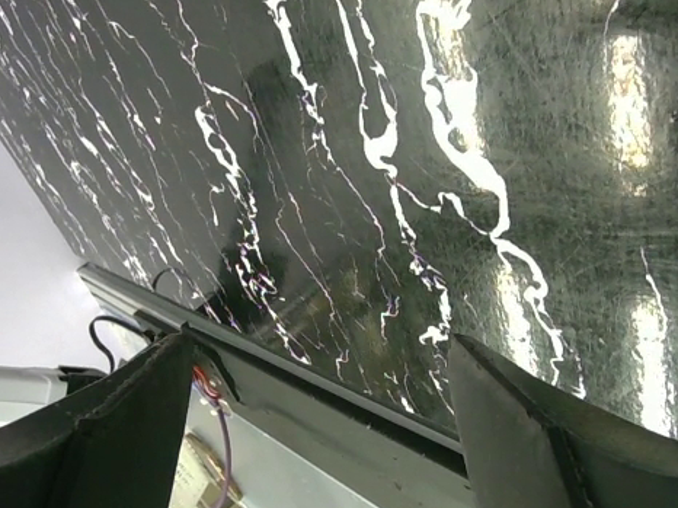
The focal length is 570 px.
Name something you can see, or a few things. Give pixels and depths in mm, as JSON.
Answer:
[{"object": "black marbled tabletop", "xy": [466, 88], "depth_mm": 189}]

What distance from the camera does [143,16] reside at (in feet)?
1.00

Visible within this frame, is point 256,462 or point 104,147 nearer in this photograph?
point 104,147

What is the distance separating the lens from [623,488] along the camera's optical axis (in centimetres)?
6.2

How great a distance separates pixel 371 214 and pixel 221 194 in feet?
0.44

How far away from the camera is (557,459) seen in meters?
0.08

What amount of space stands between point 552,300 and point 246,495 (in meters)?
0.85

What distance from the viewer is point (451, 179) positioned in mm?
217

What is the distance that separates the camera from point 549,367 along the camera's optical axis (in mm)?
239

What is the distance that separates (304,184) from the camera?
0.29m

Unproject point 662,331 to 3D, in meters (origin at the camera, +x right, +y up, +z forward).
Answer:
(0.108, -0.026, 0.190)

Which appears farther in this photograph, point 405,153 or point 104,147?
point 104,147

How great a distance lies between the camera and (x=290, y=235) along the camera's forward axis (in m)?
0.33

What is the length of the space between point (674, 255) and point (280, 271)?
9.40 inches

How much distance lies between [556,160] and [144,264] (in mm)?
481

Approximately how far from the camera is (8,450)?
72 millimetres

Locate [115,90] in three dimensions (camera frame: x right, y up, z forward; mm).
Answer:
(-152, 111, 385)

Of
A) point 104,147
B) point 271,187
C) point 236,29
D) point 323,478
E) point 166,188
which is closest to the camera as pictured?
point 236,29
